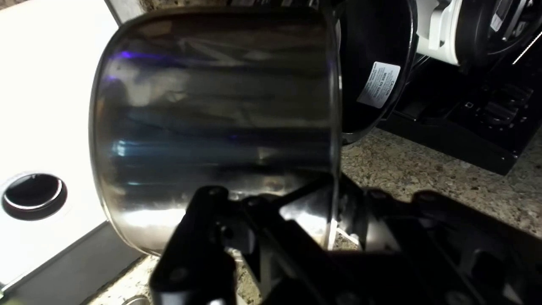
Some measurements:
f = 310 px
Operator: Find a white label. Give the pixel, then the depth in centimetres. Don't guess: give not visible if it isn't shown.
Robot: <379, 85>, 48.7 centimetres
